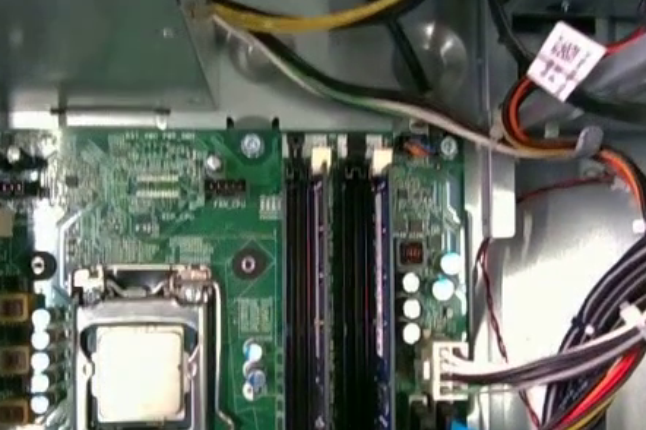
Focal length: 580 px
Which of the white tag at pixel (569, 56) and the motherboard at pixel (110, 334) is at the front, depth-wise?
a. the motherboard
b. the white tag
b
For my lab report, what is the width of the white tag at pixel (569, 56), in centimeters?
1.3 cm
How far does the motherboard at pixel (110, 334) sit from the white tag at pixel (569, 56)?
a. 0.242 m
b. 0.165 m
b
